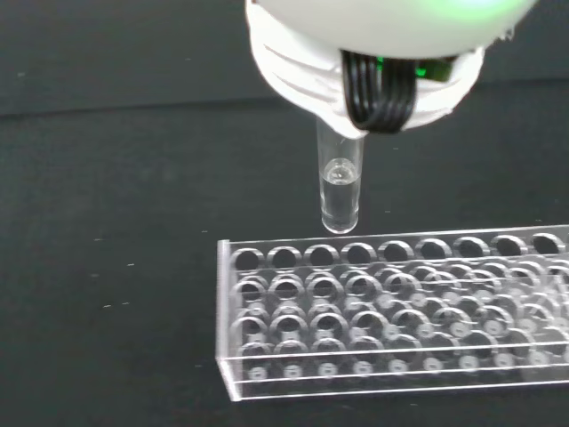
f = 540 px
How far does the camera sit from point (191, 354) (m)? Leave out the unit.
0.387
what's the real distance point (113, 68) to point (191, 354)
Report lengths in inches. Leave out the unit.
13.2
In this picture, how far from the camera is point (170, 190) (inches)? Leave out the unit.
18.8
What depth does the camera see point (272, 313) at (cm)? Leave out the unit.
39.6
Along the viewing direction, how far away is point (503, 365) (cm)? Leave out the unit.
37.6
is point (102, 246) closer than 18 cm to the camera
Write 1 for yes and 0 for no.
0
